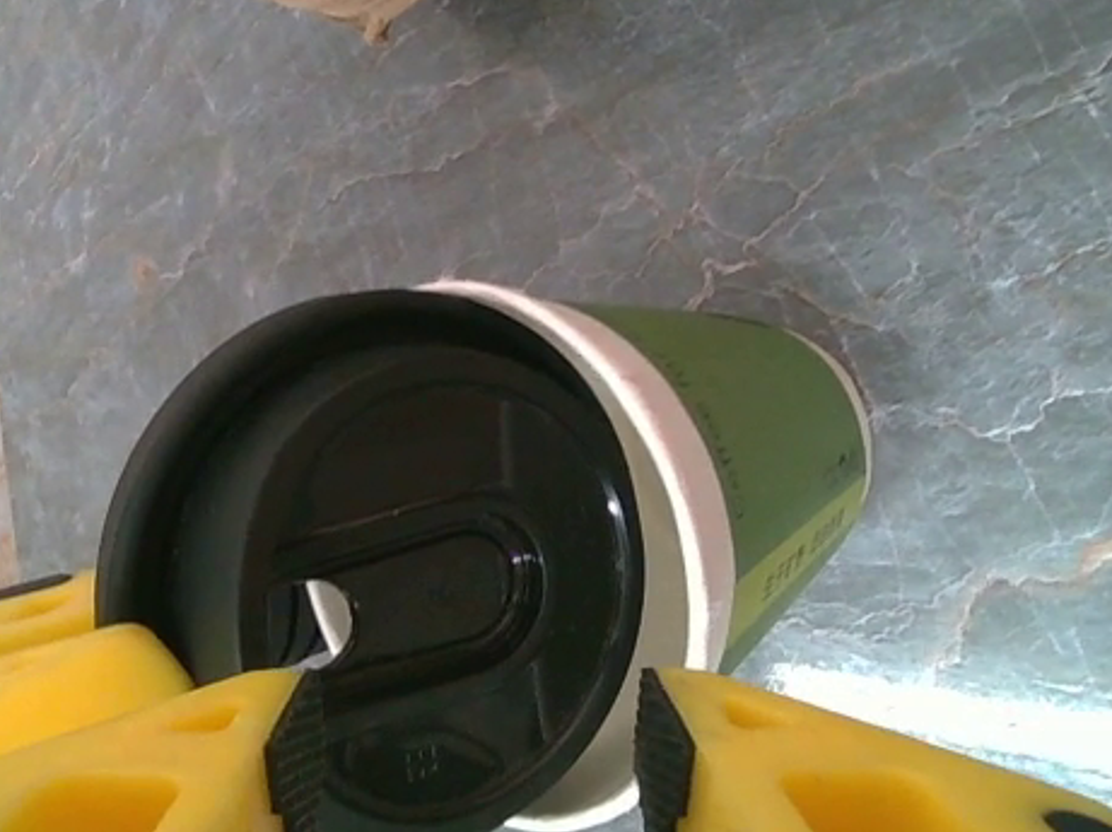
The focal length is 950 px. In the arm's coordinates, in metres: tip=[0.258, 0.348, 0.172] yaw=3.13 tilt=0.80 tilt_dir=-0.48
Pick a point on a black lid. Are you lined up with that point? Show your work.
Black lid: pixel (430, 466)
Going straight down, the gripper lands at: (955, 454)
Gap right in the image ~ -0.035 m
Gap up in the image ~ 0.015 m
Image right, in the arm's axes = (cos(yaw), sin(yaw)) = (cos(3.13), sin(3.13)) = (-1.000, 0.012)
Image up, in the arm's axes = (-sin(yaw), cos(yaw)) = (-0.012, -1.000)
Move = gap right * image right + gap up * image up = -0.035 * (-1.000, 0.012) + 0.015 * (-0.012, -1.000) = (0.035, -0.015) m
Goal = tip + move = (0.258, 0.348) + (0.035, -0.015) = (0.293, 0.333) m
Length of the move = sqrt(0.035**2 + (-0.015)**2) = 0.038 m
Lined up (within 0.02 m)? 0.038 >= 0.02, so no
